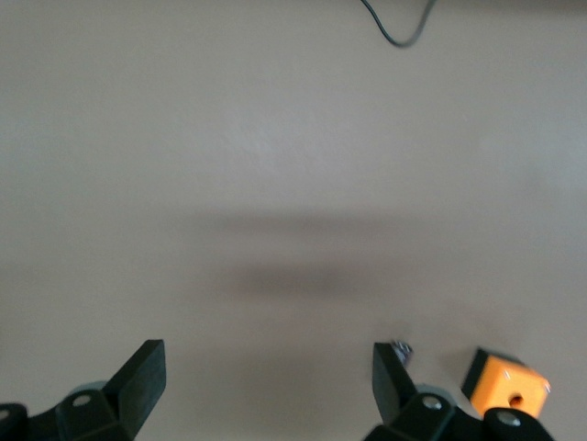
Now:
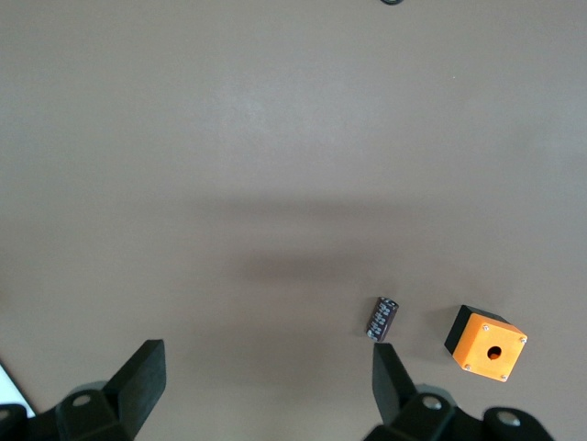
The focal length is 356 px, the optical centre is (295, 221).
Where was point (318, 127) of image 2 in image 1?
[328, 166]
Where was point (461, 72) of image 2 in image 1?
[472, 111]
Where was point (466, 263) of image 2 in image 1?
[480, 303]
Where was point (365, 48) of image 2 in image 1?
[375, 88]
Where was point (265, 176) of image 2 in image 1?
[274, 217]
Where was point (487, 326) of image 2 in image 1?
[506, 371]
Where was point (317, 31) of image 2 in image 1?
[327, 72]
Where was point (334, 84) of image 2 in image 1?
[344, 124]
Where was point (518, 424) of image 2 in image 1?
on the gripper
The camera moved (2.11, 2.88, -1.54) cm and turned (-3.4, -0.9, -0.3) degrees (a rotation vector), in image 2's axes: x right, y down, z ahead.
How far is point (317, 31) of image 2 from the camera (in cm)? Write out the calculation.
Match in image 1: (327, 72)
Lens distortion: small
With the camera's turn undone = (327, 72) rotated by (3.4, 0.9, 0.3) degrees = (334, 46)
Shift in x = 334 - 317 = 17 px
Pixels from centre = 334 - 295 = 39 px
Depth = (focal length * move right - pixels from centre * move ahead) / shift = (356 * 2.11 - 39 * (-1.54)) / 17 = (751.16 - (-60.06)) / 17 = 811.22 / 17 = 47.7 cm
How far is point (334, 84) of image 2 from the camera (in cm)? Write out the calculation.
Match in image 1: (344, 124)
Lens distortion: small
With the camera's turn undone = (344, 124) rotated by (3.4, 0.9, 0.3) degrees = (351, 101)
Shift in x = 351 - 334 = 17 px
Pixels from centre = 351 - 295 = 56 px
Depth = (focal length * move right - pixels from centre * move ahead) / shift = (356 * 2.11 - 56 * (-1.54)) / 17 = (751.16 - (-86.24)) / 17 = 837.4 / 17 = 49.3 cm
